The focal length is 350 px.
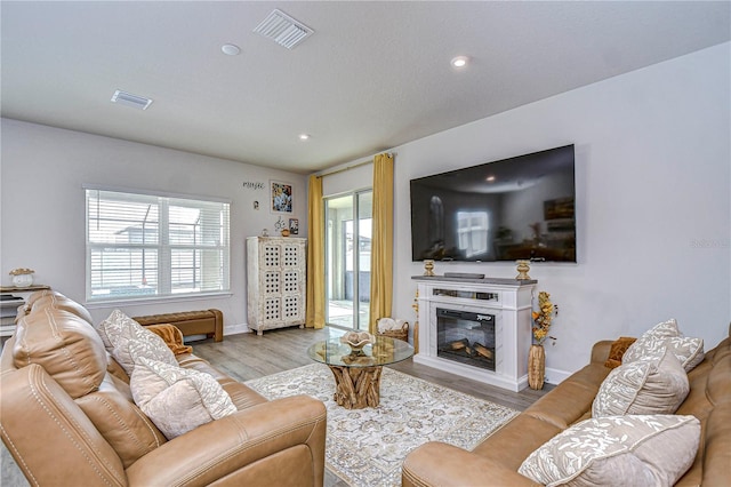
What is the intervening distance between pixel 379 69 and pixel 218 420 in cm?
265

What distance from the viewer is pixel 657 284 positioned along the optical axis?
2.82m

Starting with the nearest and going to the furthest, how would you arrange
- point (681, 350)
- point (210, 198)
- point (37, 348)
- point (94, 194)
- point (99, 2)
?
point (37, 348) → point (681, 350) → point (99, 2) → point (94, 194) → point (210, 198)

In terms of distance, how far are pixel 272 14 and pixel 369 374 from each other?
2.59 metres

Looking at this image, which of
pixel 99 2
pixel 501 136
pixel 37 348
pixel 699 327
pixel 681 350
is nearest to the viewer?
pixel 37 348

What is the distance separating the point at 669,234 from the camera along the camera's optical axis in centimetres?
276

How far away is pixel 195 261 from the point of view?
17.5ft

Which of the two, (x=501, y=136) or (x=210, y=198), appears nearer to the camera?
(x=501, y=136)

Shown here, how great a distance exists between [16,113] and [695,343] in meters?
5.99

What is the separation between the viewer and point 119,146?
4.63 metres

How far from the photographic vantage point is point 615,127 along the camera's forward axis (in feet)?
9.93

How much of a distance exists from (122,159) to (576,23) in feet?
16.8

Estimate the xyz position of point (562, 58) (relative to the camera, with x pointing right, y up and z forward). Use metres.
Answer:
(1.52, 1.42, 2.73)

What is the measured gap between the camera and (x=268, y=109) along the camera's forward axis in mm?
3648

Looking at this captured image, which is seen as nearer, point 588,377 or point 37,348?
point 37,348

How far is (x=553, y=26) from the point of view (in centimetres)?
234

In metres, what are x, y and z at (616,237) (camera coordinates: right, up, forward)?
(2.14, 0.05, 3.02)

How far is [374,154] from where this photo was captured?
5242mm

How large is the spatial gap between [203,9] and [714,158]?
3.63m

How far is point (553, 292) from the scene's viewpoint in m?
3.40

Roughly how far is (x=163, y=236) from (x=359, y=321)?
3148 millimetres

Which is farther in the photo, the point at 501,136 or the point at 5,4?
the point at 501,136

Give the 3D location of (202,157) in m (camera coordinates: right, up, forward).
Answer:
(-2.45, 1.30, 5.34)
